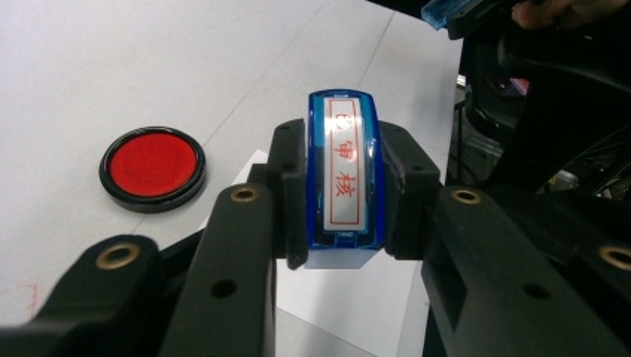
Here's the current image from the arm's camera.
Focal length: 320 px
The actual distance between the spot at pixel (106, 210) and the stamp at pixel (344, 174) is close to 18.9 cm.
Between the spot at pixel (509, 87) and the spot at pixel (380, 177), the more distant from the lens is the spot at pixel (509, 87).
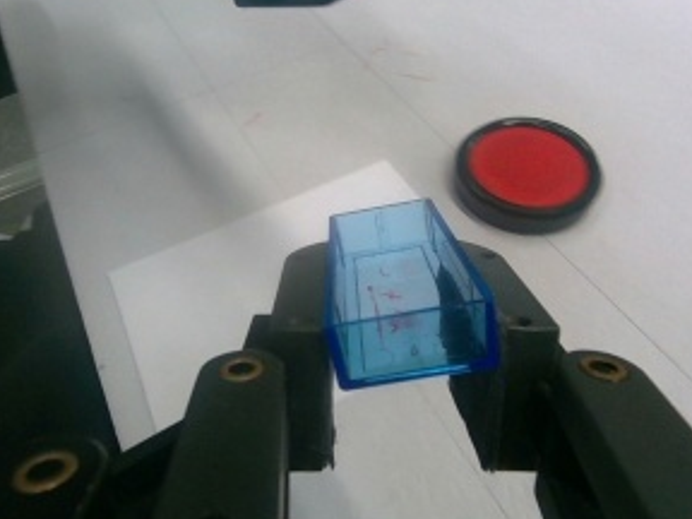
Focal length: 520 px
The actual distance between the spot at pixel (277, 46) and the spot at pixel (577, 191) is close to 21.0 cm.
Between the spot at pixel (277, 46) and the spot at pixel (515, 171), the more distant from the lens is the spot at pixel (277, 46).
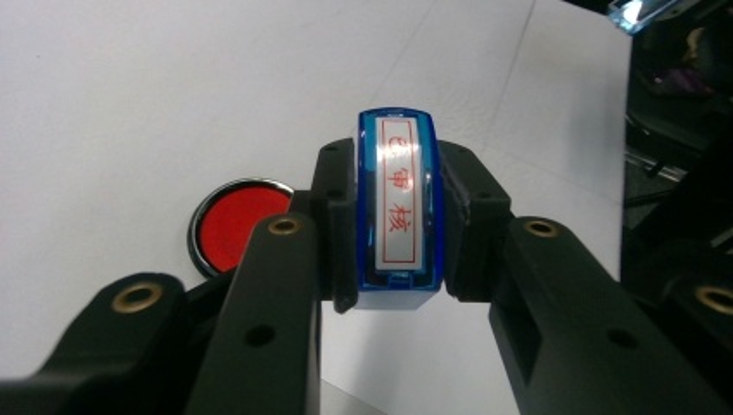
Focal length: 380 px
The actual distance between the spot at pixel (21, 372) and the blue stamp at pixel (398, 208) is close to 19.2 cm.
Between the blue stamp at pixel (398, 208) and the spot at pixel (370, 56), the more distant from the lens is the spot at pixel (370, 56).
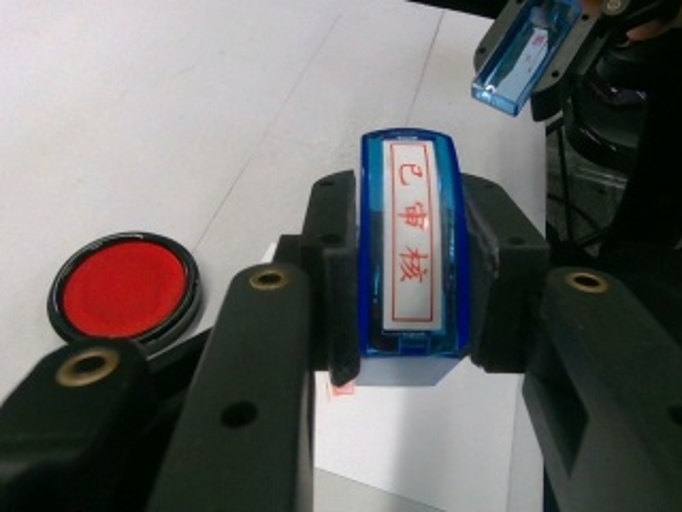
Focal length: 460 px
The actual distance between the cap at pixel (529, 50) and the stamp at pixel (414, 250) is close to 13.3 cm.
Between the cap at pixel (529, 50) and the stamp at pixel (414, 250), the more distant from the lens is the cap.
